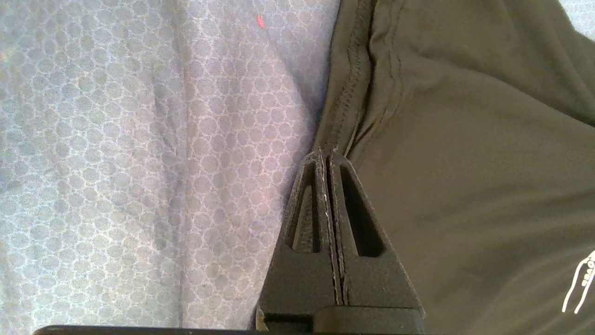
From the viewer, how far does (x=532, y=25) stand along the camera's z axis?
0.207 meters

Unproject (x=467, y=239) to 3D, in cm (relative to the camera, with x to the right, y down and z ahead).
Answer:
(11.7, 4.6, 20.7)

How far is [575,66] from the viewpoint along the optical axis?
21.7 cm

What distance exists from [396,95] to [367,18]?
4.6cm

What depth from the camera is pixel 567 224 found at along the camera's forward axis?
22.7 centimetres

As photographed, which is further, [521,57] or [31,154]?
[521,57]

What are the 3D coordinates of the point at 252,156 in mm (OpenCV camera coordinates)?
(-23, -9, 154)

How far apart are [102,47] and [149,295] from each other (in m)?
0.120

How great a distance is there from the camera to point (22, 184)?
132 millimetres

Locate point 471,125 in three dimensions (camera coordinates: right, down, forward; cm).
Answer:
(11.4, -3.1, 19.8)

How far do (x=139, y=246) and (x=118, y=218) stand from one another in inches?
0.67

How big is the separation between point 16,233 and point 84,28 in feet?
0.312

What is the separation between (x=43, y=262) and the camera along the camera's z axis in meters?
0.137

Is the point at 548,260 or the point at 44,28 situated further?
the point at 548,260

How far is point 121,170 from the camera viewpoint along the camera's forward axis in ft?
0.454

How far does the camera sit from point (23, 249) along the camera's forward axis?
13.5 cm

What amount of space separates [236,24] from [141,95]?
0.182ft

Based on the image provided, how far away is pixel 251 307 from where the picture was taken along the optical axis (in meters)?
0.162

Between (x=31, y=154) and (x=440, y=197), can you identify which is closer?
(x=31, y=154)

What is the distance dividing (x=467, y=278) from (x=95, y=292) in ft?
0.745

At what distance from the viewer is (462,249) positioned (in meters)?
0.207
